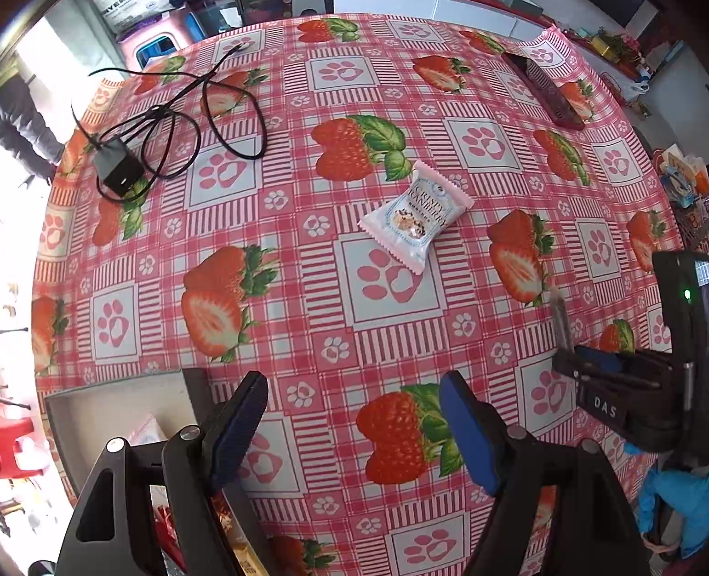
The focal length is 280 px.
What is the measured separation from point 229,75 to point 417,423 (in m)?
0.413

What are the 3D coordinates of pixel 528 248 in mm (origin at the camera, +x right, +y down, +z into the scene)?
(151, -36, 213)

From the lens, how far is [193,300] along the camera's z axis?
19.4cm

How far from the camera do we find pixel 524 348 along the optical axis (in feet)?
0.644

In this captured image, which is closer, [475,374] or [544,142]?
[475,374]

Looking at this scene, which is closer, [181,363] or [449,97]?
[181,363]

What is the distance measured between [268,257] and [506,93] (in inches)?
13.75

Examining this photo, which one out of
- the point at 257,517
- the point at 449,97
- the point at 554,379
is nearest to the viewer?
the point at 257,517

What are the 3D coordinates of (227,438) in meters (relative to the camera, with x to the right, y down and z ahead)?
(-0.038, 0.044, 0.069)

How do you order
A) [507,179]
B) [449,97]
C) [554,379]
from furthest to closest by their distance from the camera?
[449,97] > [507,179] > [554,379]

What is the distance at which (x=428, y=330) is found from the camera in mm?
198

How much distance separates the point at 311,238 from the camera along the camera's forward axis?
207 millimetres

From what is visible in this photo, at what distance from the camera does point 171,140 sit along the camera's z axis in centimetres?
21.4

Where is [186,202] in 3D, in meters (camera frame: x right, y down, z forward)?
(-0.147, -0.077, 0.210)

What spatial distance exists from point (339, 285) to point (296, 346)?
0.052 m

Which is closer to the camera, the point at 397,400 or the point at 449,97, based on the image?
the point at 397,400

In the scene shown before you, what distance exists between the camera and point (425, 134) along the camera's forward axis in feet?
0.768

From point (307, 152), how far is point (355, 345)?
165mm

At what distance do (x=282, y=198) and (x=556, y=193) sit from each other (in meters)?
0.271

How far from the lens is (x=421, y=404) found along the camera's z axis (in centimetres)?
18.7

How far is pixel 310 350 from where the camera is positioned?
19.1cm

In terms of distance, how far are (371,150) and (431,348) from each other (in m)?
0.170

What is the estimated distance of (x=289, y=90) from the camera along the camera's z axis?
241 millimetres
